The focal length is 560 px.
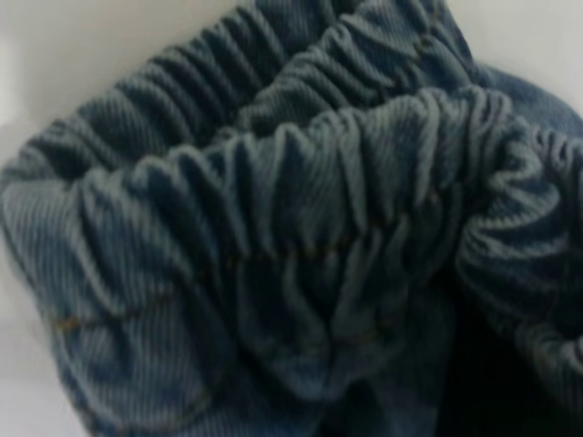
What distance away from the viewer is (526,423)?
85 millimetres
